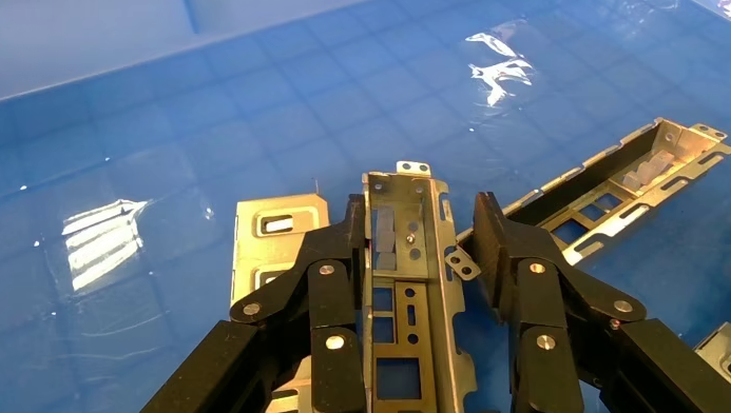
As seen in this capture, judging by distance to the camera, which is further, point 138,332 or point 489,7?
point 489,7

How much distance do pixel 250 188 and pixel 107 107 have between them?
0.423 ft

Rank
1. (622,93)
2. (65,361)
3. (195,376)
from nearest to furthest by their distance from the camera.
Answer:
(195,376) < (65,361) < (622,93)

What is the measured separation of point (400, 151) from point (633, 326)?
21.4 cm

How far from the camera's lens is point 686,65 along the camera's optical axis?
352 mm

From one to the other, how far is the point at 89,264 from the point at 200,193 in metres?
0.069

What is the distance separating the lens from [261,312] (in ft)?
0.357

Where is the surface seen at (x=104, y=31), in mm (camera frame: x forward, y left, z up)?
(328, 180, 122)

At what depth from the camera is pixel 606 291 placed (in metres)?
0.110

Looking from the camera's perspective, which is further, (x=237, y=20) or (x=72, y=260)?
(x=237, y=20)

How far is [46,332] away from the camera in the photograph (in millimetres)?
232

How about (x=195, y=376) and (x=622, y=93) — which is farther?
(x=622, y=93)

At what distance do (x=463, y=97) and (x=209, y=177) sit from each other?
0.599ft

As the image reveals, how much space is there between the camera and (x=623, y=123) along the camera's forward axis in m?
0.313

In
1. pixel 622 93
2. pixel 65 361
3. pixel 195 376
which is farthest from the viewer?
pixel 622 93

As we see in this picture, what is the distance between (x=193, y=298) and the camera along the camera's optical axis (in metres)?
0.241

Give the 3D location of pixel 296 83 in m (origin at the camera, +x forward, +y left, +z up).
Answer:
(0.339, 0.049, 0.090)

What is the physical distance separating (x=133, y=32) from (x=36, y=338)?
0.217 metres

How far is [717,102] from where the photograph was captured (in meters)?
0.325

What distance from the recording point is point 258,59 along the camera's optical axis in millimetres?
355

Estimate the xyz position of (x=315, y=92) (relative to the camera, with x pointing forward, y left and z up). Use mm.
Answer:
(333, 35, 82)

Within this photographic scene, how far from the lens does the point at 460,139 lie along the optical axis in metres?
0.305

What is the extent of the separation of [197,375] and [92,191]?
23.6cm
